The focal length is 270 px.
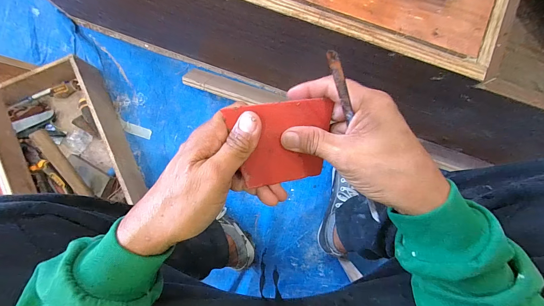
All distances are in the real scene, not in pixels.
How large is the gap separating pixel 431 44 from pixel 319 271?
53.4cm

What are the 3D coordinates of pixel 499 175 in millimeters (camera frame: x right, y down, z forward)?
(286, 28, 336)

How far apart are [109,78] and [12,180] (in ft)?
1.01

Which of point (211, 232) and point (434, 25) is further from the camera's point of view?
point (211, 232)

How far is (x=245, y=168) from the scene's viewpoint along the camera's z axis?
0.26 m

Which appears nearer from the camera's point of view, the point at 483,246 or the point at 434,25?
the point at 483,246

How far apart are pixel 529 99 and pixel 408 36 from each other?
0.591 ft

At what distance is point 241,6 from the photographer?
370 mm

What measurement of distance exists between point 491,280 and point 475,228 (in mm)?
45

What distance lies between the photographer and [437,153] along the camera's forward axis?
25.77 inches

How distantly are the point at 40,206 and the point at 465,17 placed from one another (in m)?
0.55

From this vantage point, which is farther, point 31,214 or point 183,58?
point 183,58

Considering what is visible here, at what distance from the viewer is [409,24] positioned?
1.137 ft

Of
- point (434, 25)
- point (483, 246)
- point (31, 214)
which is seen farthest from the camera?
point (434, 25)

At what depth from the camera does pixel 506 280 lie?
215 millimetres

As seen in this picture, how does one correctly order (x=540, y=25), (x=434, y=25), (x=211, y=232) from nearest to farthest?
1. (x=434, y=25)
2. (x=211, y=232)
3. (x=540, y=25)

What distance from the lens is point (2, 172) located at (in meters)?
0.47

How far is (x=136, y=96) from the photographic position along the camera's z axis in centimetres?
66.8

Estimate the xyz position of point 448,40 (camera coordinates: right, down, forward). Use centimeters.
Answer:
(22.8, -14.5, 34.7)

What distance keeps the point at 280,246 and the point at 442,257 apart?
0.47 metres

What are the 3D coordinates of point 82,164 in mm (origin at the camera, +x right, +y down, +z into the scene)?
(-442, 26, 627)

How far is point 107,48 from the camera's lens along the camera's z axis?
683 mm

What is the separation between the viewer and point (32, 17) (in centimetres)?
68.1
